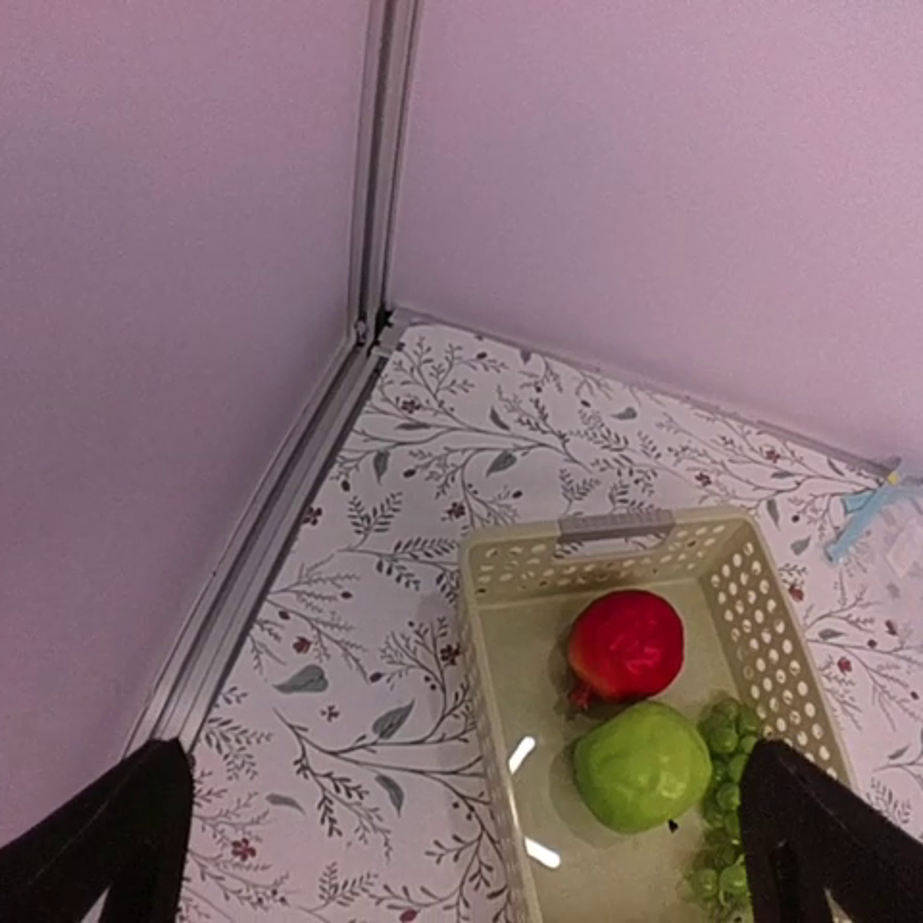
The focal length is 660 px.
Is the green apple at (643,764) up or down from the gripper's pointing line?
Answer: Down.
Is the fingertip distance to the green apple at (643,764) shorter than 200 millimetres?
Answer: No.
